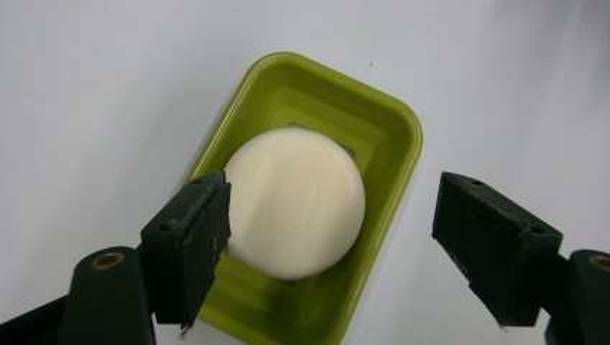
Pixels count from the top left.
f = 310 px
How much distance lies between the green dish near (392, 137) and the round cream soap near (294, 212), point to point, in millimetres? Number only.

71

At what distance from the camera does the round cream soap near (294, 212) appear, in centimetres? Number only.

12.7

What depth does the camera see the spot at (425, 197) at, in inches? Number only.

7.1

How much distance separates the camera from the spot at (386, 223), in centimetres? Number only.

14.0

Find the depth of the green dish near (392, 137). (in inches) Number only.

6.4

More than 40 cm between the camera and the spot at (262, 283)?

no

